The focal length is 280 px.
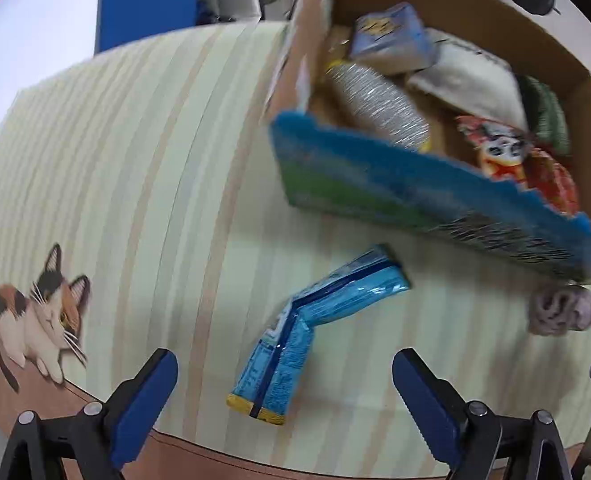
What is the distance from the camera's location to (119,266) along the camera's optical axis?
0.229 metres

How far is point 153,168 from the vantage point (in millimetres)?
248

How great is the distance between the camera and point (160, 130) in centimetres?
25.7

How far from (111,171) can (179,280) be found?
0.514 ft

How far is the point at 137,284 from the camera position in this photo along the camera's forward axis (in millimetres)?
225

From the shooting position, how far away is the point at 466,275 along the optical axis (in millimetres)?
213

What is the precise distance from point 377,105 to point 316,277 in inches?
6.07

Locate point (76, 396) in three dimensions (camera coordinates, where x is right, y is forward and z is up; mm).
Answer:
(-255, 201, -175)

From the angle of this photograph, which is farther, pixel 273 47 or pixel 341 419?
pixel 273 47

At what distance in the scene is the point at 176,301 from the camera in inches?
8.67

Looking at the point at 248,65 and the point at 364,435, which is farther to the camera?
the point at 248,65

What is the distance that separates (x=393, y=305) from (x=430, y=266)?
0.049 m

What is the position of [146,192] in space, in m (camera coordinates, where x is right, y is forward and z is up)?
(-0.148, 0.243, 0.051)

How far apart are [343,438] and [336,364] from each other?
0.074 meters

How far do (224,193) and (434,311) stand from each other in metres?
0.212

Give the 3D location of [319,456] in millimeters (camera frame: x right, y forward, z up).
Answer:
(24, 187, -192)

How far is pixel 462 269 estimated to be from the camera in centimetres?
21.5

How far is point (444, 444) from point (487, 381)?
219 mm

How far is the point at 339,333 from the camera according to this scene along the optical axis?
0.207m

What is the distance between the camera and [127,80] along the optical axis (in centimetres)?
27.9

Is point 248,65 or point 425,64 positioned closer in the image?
point 425,64
